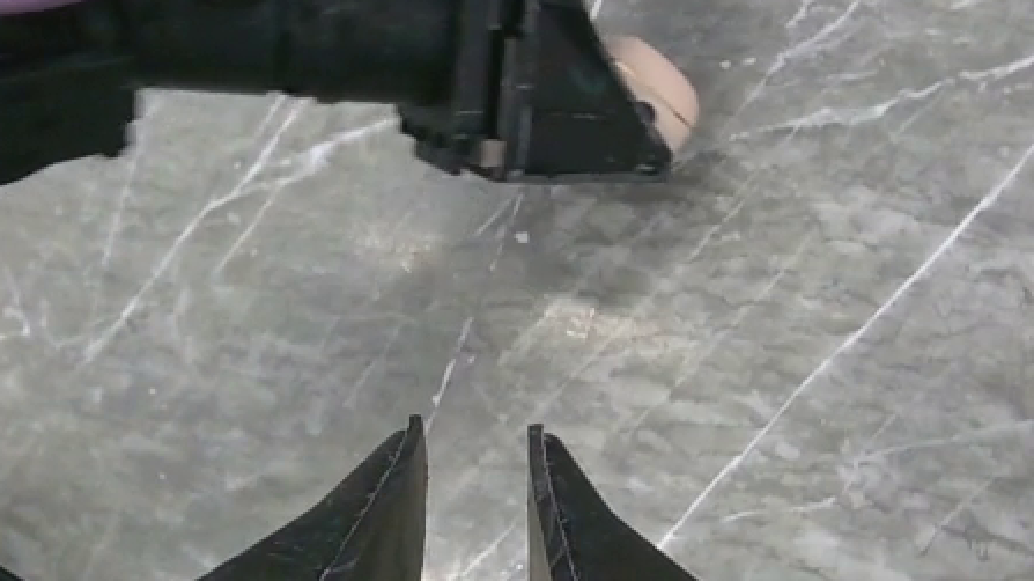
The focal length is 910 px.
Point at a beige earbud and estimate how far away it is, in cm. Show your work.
Pixel: (651, 77)
Edges: (628, 38), (690, 132)
Size in the image = sqrt((690 - 628)**2 + (132 - 38)**2) = 113 px
Actual size ~ 4.5 cm
Depth = focal length * actual size / size in the image = 910 * 4.5 / 113 = 36.2 cm
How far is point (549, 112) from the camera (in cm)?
32.4
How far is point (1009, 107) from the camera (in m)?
0.376
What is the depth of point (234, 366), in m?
0.459
